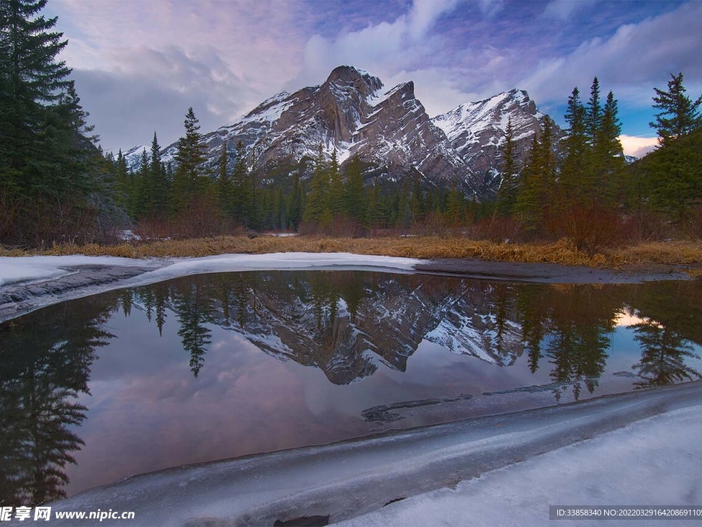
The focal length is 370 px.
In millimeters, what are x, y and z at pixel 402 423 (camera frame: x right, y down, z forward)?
(502, 1548, 3611)

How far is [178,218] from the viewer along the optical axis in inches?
1147

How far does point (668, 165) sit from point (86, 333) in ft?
117

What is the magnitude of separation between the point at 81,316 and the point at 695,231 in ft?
105

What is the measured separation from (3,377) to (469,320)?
7.39 meters

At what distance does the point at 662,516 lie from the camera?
211 centimetres

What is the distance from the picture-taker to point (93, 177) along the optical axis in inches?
906

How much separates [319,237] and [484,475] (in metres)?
31.9

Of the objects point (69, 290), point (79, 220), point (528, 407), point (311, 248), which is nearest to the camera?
point (528, 407)

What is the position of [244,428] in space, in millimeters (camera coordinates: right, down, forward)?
(-1007, 1558, 3524)

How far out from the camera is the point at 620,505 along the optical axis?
221cm

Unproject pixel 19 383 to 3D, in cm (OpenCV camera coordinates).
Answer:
(-382, 139, 430)

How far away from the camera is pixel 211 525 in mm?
2233

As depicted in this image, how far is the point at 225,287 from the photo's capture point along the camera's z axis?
11.2m

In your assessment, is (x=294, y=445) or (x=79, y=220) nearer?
(x=294, y=445)

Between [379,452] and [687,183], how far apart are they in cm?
3383

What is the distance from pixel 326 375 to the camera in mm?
4871

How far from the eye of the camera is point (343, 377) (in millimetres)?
4824

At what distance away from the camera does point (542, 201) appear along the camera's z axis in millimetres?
29205

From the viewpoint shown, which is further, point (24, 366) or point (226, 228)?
point (226, 228)

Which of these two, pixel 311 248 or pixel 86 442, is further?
pixel 311 248

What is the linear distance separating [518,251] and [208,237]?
67.4ft

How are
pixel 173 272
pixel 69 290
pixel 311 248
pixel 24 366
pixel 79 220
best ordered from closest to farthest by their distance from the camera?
pixel 24 366, pixel 69 290, pixel 173 272, pixel 79 220, pixel 311 248
